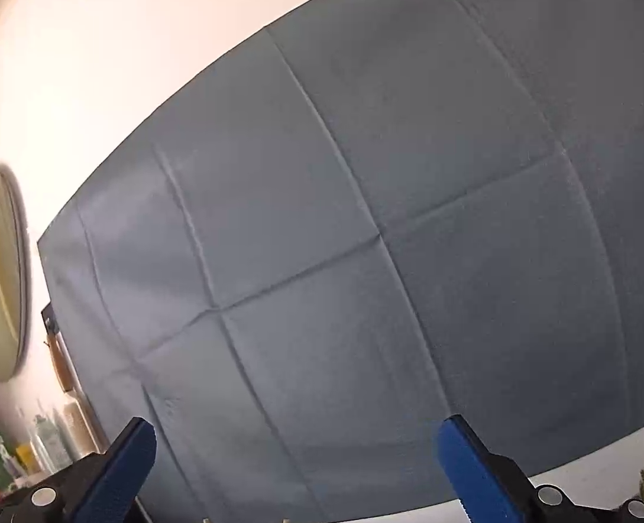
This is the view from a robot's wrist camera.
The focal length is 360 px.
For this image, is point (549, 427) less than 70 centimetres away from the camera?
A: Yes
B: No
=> A
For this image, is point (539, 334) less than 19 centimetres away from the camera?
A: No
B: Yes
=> A
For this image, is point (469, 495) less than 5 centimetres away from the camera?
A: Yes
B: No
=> B
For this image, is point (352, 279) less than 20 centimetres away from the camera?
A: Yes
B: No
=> B
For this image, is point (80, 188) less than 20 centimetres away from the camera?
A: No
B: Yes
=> A
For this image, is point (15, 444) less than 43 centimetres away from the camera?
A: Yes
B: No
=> B
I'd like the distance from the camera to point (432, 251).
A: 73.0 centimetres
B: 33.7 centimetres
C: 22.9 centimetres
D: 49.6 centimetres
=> B
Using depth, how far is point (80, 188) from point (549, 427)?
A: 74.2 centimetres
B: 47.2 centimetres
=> A
